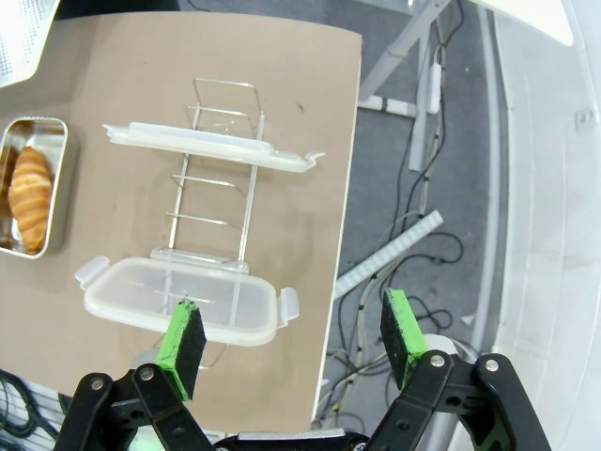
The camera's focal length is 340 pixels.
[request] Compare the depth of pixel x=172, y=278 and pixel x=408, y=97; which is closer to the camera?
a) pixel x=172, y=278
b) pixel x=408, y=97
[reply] a
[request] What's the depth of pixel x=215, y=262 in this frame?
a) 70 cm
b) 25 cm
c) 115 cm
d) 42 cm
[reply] d
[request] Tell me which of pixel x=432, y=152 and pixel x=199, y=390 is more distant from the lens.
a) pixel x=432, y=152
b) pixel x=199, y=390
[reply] a
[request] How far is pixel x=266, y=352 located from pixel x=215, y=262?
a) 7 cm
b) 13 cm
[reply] b
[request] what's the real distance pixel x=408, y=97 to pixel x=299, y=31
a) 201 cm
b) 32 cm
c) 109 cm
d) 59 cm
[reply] c
